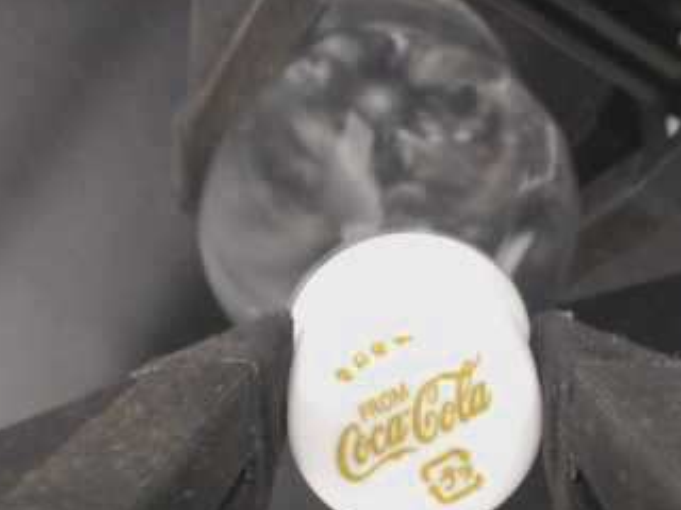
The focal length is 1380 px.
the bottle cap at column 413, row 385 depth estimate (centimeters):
16.6
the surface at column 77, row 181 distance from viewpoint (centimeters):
35.1
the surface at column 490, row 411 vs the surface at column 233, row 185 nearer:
surface at column 490, row 411
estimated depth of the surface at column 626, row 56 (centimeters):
24.1
